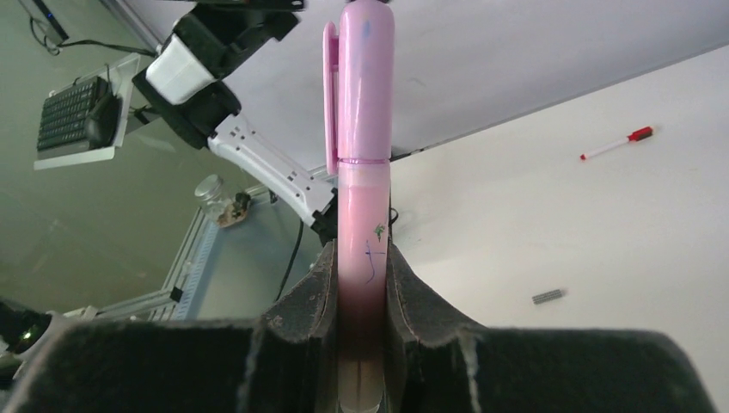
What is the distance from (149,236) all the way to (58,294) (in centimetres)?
51.3

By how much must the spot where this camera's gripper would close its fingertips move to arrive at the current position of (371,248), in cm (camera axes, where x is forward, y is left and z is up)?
(-5.0, -0.3, 0.6)

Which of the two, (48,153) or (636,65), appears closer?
(636,65)

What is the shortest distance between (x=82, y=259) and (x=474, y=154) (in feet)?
5.849

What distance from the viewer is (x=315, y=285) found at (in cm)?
9.7

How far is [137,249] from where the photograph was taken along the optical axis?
1714 mm

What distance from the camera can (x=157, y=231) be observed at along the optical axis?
5.302 feet

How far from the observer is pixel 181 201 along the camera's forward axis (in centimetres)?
151.6

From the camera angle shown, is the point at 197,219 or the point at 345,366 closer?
the point at 345,366

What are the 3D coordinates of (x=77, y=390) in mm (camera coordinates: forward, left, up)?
(31, 24, -15)

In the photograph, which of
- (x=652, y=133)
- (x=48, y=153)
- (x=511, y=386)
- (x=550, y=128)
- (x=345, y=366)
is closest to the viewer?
(x=511, y=386)

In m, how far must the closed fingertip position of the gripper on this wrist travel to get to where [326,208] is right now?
0.404

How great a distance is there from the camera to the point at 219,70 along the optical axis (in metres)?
0.344

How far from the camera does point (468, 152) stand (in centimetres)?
72.5

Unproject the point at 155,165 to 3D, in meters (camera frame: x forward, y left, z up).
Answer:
(1.425, 0.821, 0.158)

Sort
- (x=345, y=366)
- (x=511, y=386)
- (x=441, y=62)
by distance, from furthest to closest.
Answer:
(x=441, y=62) → (x=345, y=366) → (x=511, y=386)

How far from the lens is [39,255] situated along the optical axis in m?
1.551

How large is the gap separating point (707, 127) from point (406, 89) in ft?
1.611

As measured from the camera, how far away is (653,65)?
71.0 cm

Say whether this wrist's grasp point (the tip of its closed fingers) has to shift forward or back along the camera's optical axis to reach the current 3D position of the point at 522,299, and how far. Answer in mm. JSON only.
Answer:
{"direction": "forward", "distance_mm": 343}

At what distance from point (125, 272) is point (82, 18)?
1363mm

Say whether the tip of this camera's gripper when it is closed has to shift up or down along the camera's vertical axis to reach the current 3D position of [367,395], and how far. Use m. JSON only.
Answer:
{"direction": "down", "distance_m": 0.036}

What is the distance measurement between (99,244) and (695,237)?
2.001m

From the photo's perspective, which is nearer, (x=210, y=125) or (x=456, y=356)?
(x=456, y=356)

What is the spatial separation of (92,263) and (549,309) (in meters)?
1.913

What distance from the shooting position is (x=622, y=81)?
2.384 feet

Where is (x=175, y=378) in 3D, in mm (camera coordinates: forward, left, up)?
(31, 16, -15)
